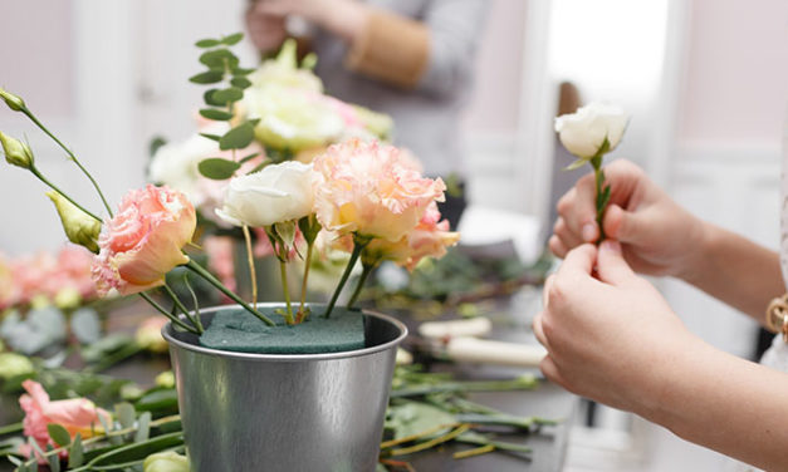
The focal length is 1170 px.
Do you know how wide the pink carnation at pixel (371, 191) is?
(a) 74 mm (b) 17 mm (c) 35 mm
(a) 74 mm
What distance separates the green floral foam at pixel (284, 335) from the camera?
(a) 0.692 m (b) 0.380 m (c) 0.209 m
(a) 0.692 m
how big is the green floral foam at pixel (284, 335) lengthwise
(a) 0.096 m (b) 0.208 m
(a) 0.096 m
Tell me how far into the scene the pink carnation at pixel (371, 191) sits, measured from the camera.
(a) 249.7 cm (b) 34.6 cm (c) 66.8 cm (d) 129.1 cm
(c) 66.8 cm
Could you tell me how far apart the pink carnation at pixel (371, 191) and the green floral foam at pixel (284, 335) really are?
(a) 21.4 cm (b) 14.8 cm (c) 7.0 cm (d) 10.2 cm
(d) 10.2 cm
